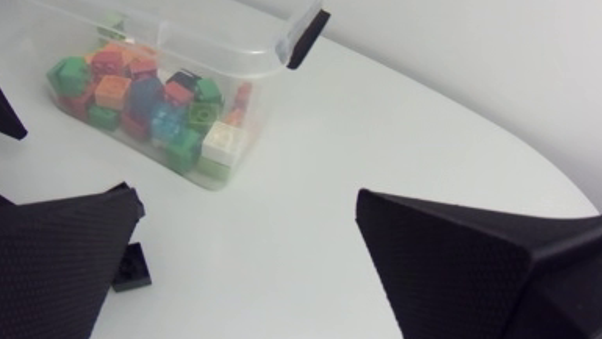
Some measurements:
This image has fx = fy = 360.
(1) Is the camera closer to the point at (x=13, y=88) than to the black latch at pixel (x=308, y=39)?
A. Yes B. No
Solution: B. No
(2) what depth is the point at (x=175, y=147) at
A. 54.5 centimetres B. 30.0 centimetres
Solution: B. 30.0 centimetres
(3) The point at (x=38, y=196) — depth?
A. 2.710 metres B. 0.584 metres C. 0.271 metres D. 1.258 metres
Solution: C. 0.271 metres
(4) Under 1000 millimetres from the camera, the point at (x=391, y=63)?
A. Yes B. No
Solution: A. Yes
